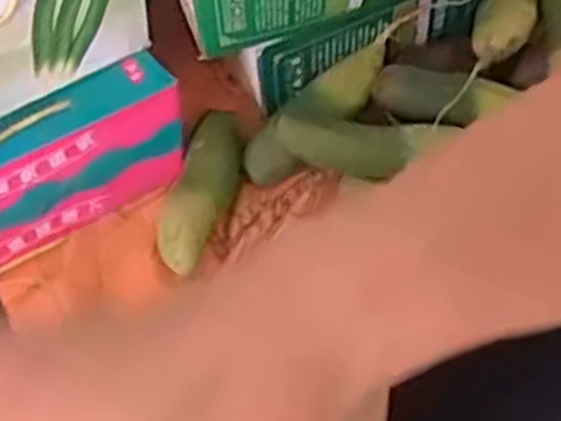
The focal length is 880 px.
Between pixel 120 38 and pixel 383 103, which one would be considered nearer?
pixel 120 38

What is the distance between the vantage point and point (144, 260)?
866mm

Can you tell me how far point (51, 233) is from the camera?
0.87m

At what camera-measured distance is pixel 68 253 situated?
34.60 inches

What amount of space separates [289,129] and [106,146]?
183 millimetres

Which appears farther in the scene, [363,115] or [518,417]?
[363,115]

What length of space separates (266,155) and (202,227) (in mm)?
112

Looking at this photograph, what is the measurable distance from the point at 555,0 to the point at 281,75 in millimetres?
312

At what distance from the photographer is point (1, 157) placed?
0.79m

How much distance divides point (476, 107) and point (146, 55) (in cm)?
34.3

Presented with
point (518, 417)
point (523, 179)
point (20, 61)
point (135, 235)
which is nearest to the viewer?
point (523, 179)

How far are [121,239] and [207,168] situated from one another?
0.11 meters

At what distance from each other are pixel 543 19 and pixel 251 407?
0.90 metres

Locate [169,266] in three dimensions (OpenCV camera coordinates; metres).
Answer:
(-0.108, 0.054, 0.848)

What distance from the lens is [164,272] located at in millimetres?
863

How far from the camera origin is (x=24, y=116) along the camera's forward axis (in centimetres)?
80.6

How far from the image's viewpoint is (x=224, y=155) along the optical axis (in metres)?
0.92

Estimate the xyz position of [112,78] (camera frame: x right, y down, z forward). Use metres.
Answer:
(-0.163, -0.128, 0.840)

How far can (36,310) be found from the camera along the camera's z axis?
852 mm

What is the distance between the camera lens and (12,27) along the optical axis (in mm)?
752

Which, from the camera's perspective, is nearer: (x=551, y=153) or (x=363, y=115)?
(x=551, y=153)

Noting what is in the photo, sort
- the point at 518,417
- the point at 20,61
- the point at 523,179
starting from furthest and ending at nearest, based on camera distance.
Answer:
the point at 20,61
the point at 518,417
the point at 523,179

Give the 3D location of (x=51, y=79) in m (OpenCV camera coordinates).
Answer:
(-0.215, -0.123, 0.809)
